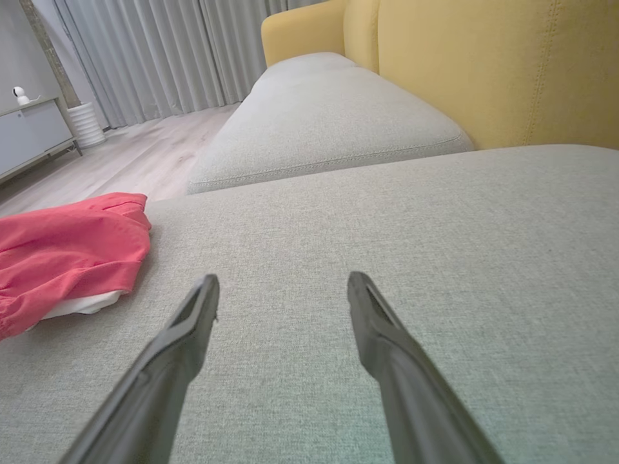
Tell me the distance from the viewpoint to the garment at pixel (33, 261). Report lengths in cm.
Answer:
20.9
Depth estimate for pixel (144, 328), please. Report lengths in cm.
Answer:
20.5
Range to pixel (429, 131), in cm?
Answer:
60.0
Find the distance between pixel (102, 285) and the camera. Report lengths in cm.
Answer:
21.7
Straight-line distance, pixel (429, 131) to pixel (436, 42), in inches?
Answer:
12.6
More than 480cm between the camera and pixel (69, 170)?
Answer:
no
